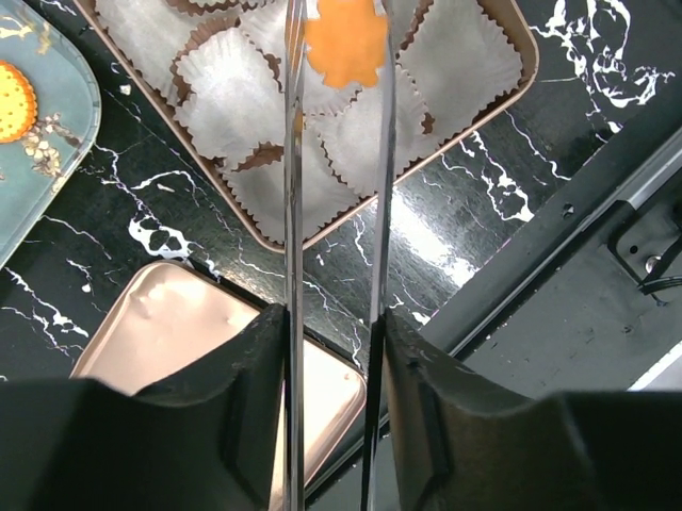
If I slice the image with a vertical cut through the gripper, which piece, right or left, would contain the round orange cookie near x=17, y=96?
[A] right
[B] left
B

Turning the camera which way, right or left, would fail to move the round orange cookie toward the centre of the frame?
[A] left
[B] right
B

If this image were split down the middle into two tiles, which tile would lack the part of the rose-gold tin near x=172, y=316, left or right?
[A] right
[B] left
A

